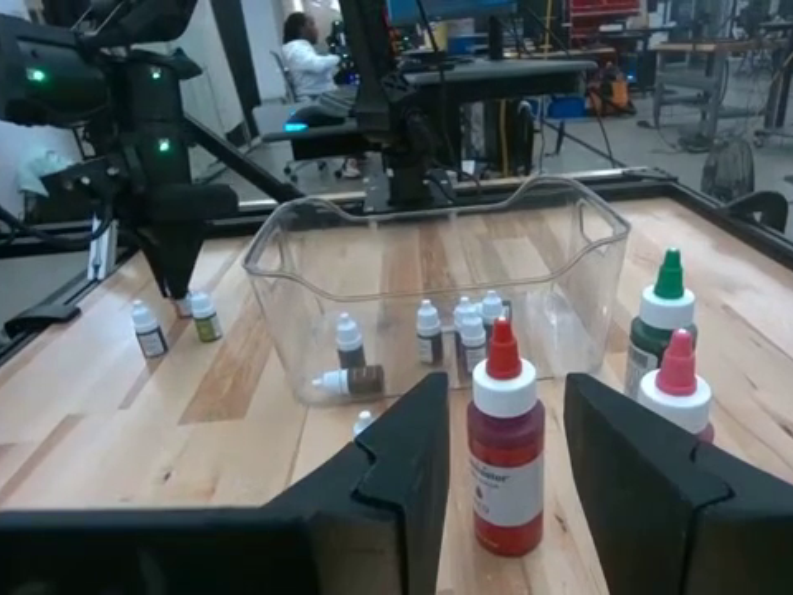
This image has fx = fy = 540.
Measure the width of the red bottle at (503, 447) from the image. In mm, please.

roughly 33mm

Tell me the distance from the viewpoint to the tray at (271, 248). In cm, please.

roughly 35.2cm

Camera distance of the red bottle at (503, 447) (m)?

roughly 0.226m

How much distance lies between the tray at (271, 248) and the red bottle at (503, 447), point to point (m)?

roughly 0.212m

